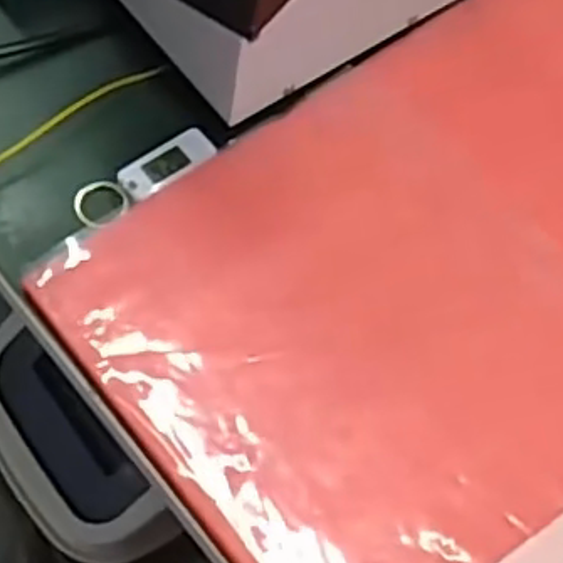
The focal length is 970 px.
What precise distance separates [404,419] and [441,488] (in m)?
0.03

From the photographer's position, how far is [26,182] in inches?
17.46

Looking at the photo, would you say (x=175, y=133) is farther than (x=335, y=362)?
Yes

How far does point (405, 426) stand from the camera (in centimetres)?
40.2

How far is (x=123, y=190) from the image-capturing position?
0.44m

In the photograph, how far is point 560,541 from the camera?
15.24 inches

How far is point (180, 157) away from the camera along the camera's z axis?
0.45 meters

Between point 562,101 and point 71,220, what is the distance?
24.4cm

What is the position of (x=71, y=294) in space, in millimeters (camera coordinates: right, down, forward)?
(-92, 6, 416)

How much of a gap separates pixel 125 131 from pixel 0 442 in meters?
0.44

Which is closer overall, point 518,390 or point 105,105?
point 518,390

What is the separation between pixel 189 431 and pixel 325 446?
0.06 meters

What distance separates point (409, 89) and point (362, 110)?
0.03 m

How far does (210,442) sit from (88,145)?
0.16 meters

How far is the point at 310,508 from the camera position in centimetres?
38.3

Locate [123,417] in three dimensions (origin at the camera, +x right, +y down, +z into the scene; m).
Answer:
(-0.065, 0.056, 0.393)

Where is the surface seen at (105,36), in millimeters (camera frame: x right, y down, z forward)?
(-91, -127, 490)

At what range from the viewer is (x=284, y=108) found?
46.9 centimetres

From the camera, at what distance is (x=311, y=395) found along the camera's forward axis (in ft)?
1.32

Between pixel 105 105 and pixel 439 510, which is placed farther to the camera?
pixel 105 105

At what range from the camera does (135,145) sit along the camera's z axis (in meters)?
0.46
